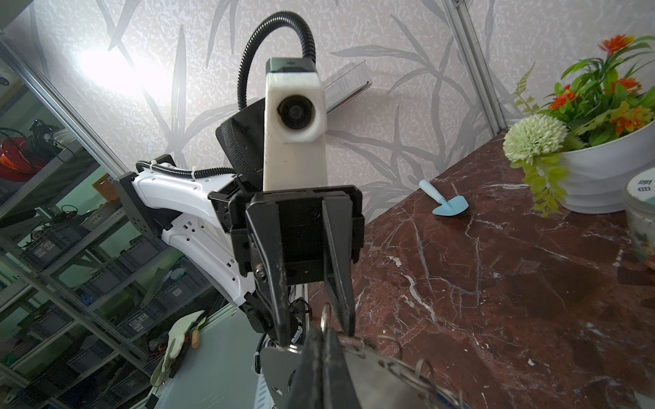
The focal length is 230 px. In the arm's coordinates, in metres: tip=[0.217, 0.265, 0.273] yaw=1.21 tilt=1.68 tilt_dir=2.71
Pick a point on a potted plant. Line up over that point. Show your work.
Potted plant: pixel (583, 142)
Where the gripper would land: below the image
Offset right in the image ≈ 0.320 m
Offset up in the image ≈ 0.229 m
Image right, in the arm's axes = (cos(yaw), sin(yaw)) = (cos(1.21), sin(1.21)) = (0.353, 0.936)
Image up, in the arm's axes = (-sin(yaw), cos(yaw)) = (-0.936, 0.353)
Move = offset right × image right + offset up × image up = 0.320 × (0.353, 0.936) + 0.229 × (-0.936, 0.353) = (-0.101, 0.380) m
New position = tip + move = (0.217, 0.265) + (-0.101, 0.380) = (0.116, 0.645) m
Length of the move = √((-0.101)² + 0.380²) = 0.393 m
Lined up already (within 0.02 m)? 0.393 ≥ 0.02, so no
